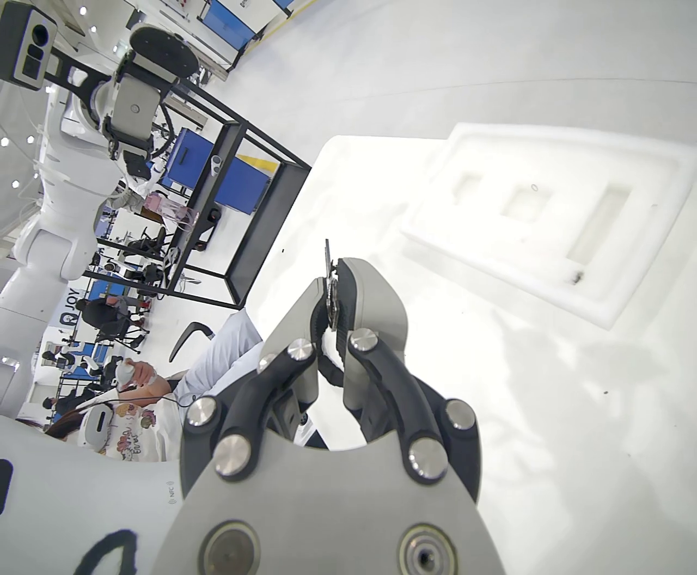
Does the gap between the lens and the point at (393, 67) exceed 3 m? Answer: no
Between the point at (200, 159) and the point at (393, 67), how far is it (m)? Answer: 1.52 m
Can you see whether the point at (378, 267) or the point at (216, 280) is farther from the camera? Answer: the point at (216, 280)
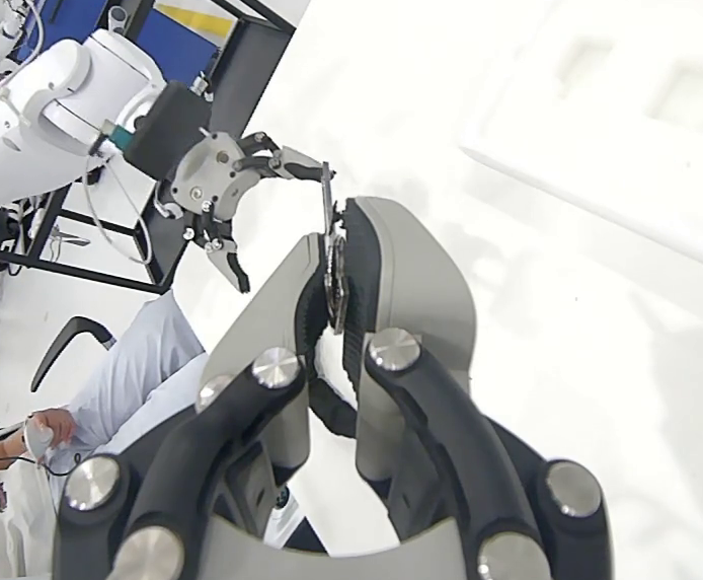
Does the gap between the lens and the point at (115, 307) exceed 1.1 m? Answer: yes
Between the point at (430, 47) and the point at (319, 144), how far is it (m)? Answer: 0.19 m
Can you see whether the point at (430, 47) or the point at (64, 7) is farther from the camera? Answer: the point at (64, 7)
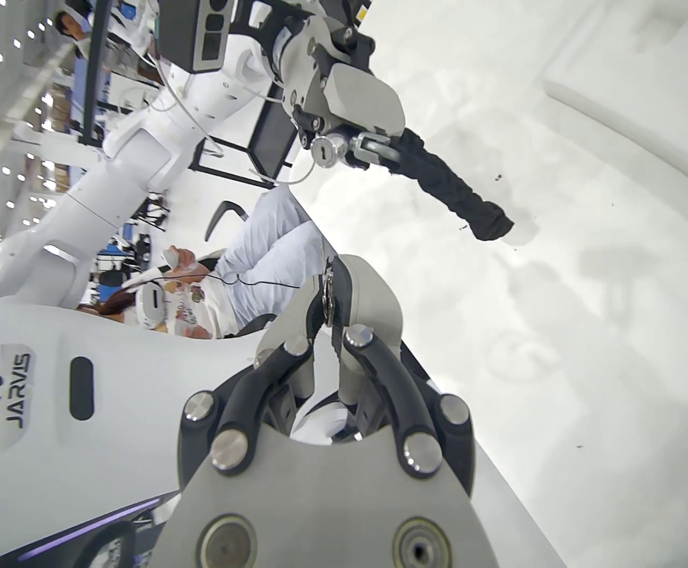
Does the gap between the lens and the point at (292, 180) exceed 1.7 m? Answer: no
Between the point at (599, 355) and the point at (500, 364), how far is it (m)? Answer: 0.11 m
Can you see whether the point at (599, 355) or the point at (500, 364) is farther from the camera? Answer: the point at (500, 364)
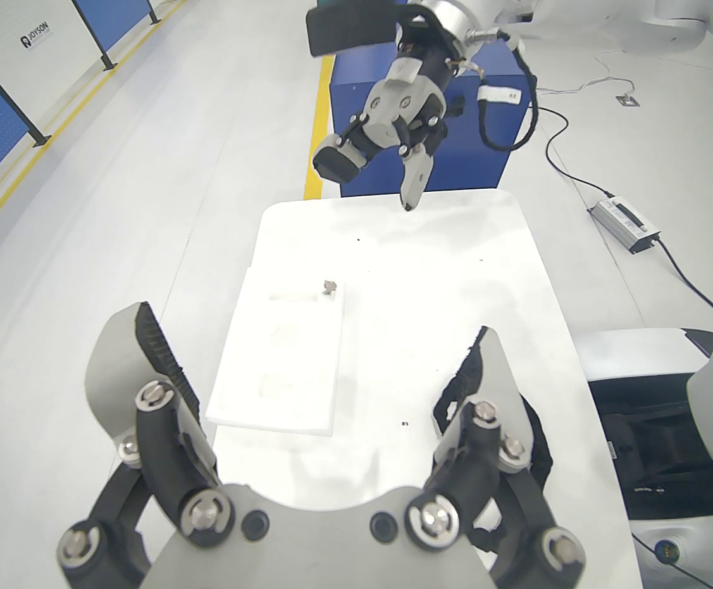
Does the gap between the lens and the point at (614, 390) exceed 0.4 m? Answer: yes
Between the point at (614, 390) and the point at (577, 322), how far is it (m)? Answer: 0.51 m
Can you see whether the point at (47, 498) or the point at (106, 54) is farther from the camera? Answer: the point at (106, 54)
